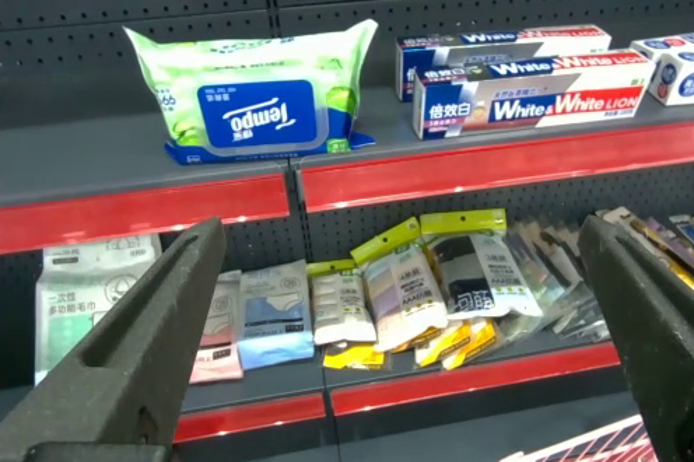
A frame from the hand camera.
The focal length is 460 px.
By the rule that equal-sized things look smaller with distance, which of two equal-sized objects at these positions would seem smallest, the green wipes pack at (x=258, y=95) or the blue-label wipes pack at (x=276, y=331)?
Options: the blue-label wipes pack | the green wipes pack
the blue-label wipes pack
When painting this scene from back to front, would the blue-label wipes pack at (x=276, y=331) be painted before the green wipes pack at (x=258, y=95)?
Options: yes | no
yes
